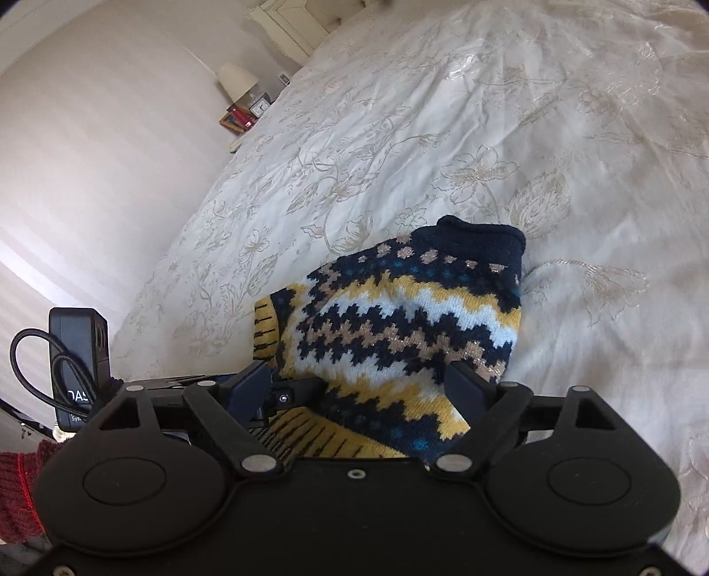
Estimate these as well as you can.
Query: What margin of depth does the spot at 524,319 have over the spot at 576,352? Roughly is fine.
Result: In this image, the spot at 524,319 is behind the spot at 576,352 by roughly 1 in.
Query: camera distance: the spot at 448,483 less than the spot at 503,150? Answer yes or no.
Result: Yes.
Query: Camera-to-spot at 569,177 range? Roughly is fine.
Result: The spot at 569,177 is at a depth of 8 in.
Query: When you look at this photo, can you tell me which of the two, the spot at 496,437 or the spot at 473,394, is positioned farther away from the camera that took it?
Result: Out of the spot at 496,437 and the spot at 473,394, the one further from the camera is the spot at 473,394.
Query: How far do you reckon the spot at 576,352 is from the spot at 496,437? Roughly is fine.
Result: The segment joining the spot at 576,352 and the spot at 496,437 has a length of 4 in.
